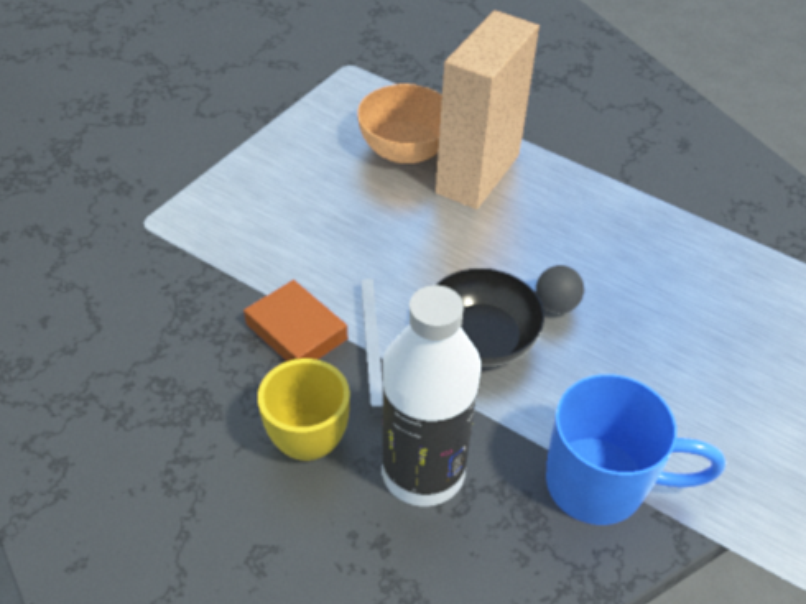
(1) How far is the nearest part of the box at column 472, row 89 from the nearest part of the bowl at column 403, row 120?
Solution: 10 mm
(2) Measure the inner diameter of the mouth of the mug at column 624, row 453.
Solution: 76 mm
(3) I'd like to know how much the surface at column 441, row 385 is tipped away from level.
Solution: 64°
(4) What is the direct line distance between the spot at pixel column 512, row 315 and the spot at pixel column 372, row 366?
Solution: 128 mm
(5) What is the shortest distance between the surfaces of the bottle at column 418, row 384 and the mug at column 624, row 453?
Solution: 54 mm
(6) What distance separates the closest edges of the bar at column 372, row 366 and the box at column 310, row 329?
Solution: 13 mm
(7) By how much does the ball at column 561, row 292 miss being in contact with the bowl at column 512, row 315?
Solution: 5 mm
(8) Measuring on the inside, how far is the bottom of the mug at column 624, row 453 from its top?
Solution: 71 mm
